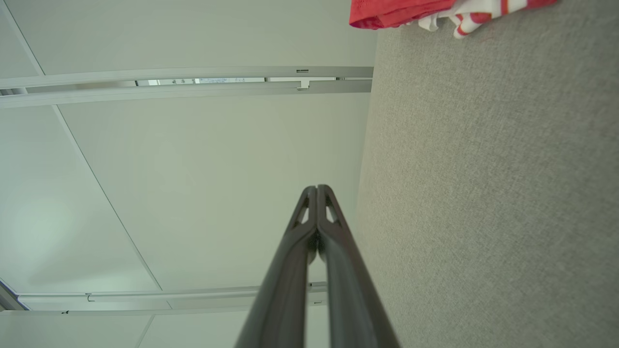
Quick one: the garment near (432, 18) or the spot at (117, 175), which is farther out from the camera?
spot at (117, 175)
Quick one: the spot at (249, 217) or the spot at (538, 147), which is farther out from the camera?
spot at (249, 217)
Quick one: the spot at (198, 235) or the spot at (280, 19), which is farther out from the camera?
spot at (198, 235)
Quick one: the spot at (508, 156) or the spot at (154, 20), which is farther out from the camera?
spot at (154, 20)
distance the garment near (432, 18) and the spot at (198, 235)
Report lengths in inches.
42.2
